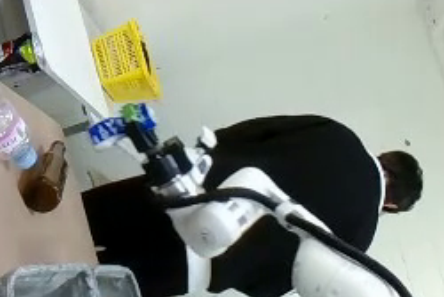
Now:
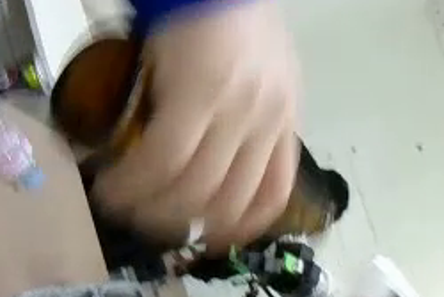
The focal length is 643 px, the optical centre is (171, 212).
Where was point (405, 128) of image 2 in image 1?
[394, 122]
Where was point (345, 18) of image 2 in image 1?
[336, 10]
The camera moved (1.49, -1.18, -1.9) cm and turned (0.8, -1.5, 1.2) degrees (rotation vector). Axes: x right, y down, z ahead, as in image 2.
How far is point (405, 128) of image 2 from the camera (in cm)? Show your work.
Match in image 1: (394, 122)
Lens distortion: too large to triangulate
Depth: about 359.1 cm
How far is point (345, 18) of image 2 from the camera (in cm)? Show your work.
Match in image 1: (336, 10)
Lens distortion: too large to triangulate
Depth: about 352.8 cm
